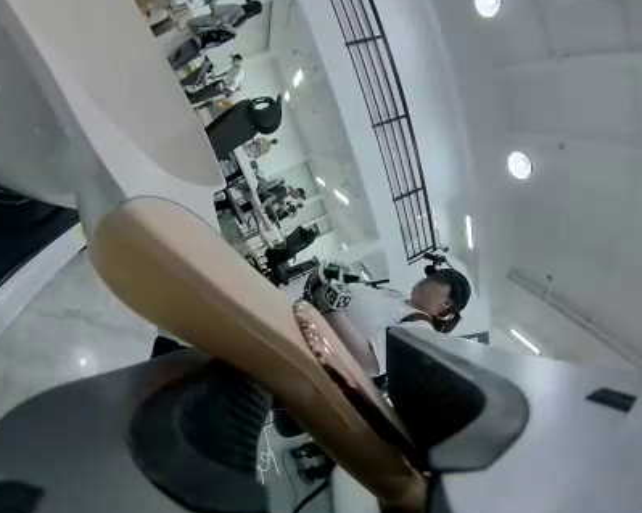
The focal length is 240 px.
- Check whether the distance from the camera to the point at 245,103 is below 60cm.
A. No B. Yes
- A.
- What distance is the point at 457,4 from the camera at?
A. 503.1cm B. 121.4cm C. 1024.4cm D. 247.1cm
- D.
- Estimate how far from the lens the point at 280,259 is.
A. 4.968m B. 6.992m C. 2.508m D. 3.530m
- D.
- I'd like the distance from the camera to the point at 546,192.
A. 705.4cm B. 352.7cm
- B.
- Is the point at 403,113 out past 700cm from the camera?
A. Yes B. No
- B.
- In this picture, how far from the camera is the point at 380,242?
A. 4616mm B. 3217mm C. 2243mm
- A.
